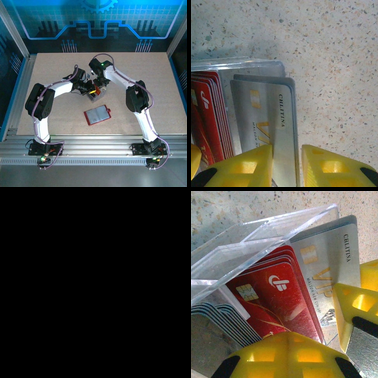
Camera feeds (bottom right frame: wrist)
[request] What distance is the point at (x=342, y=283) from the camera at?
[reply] 3.9 inches
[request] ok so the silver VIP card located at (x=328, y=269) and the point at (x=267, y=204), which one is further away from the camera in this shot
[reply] the point at (x=267, y=204)
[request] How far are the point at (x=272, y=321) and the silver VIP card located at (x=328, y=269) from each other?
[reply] 1.8 inches
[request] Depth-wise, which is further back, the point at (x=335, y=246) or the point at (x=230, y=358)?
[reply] the point at (x=335, y=246)
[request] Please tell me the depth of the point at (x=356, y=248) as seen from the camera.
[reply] 3.3 inches
